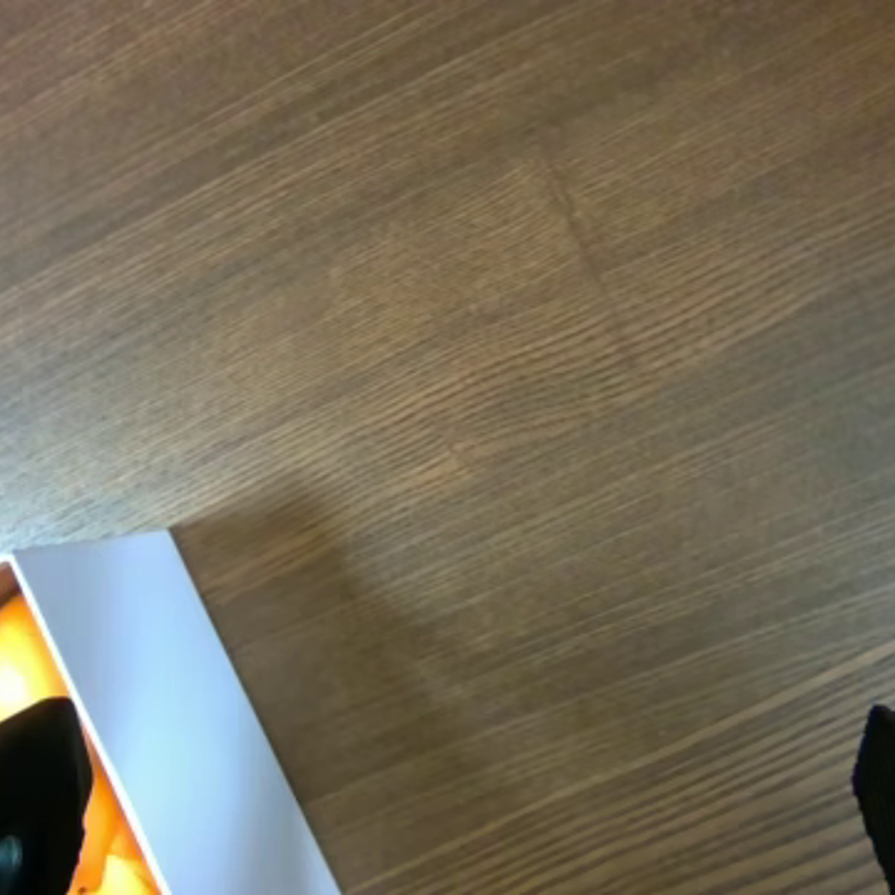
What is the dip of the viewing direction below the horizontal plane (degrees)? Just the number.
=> 81
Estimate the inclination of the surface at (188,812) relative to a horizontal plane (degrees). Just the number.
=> 88
